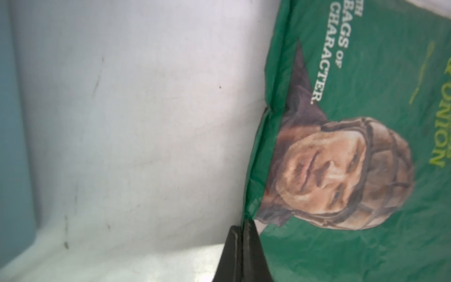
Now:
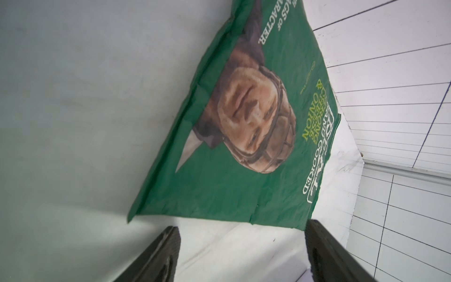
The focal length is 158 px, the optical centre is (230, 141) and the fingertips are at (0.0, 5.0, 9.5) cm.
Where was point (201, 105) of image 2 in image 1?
[257, 198]
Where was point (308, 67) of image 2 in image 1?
[418, 60]
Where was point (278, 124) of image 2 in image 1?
[374, 164]
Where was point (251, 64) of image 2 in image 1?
[308, 132]
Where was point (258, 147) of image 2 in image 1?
[347, 202]
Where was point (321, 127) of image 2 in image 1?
out of view
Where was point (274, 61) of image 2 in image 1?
[341, 106]
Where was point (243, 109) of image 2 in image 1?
[312, 179]
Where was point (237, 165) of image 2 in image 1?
[319, 229]
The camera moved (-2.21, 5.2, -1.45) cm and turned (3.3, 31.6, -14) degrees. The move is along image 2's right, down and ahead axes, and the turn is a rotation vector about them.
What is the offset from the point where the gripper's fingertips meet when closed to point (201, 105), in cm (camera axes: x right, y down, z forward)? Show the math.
In image 1: (257, 198)
Lens distortion: small
Corrected for the turn = (257, 198) rotated by (-3.3, -31.6, 14) degrees = (149, 208)
Parallax in y = 208 − 105 = 103 px
Pixels from centre = 208 − 141 = 67 px
Depth = (focal length × move down − pixels from centre × move ahead) / parallax = (158 × 5.2 − 67 × (-1.45)) / 103 = (821.6 − (-97.15)) / 103 = 918.75 / 103 = 8.9 cm
Right of the camera = (x − centre x) × depth / focal length = (201 − 230) × 8.9 / 158 = -1.6 cm
Down from the camera = (y − centre y) × depth / focal length = (105 − 141) × 8.9 / 158 = -2.0 cm
From the fingertips = (right, down, depth) − fingertips = (-1.6, -2.0, 8.9) − (0.0, 5.0, 9.5) = (-1.6, -7.0, -0.6) cm
Would the fingertips close on that exact spot? no
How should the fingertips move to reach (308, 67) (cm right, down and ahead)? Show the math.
In image 1: (418, 60)
Lens distortion: small
Corrected for the turn = (418, 60) rotated by (-3.3, -31.6, 14) degrees = (289, 118)
Parallax in y = 118 − 67 = 51 px
Pixels from centre = 118 − 141 = -23 px
Depth = (focal length × move down − pixels from centre × move ahead) / parallax = (158 × 5.2 − (-23) × (-1.45)) / 51 = (821.6 − 33.35) / 51 = 788.25 / 51 = 15.5 cm
Right of the camera ≈ 7.6 cm
Down from the camera ≈ -6.8 cm
From the fingertips = (right, down, depth) − fingertips = (7.6, -6.8, 15.5) − (0.0, 5.0, 9.5) = (7.6, -11.8, 6.0) cm
Would the fingertips close on that exact spot? no
